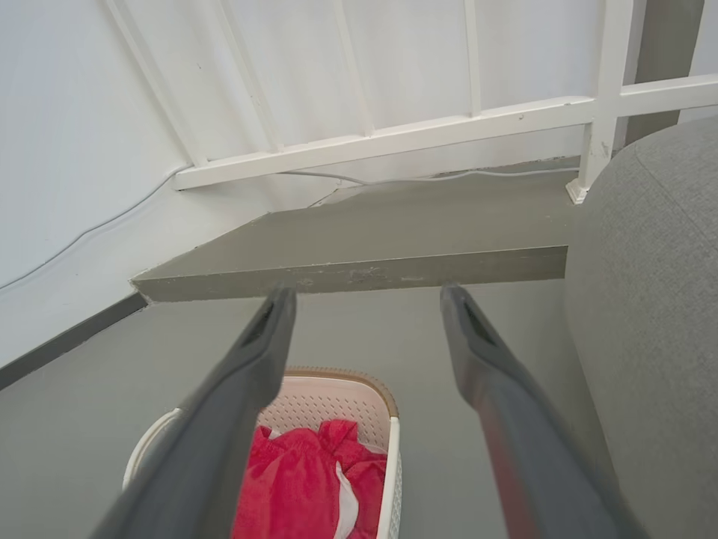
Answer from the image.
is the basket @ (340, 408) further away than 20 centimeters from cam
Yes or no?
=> Yes
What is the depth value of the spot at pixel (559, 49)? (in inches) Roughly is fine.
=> 28 inches
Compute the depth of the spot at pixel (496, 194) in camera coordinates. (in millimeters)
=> 748 millimeters
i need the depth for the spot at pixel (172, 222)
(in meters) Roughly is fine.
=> 0.84 meters
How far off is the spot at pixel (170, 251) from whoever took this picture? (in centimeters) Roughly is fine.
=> 87 centimeters
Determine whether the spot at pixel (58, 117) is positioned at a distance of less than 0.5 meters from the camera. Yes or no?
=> No
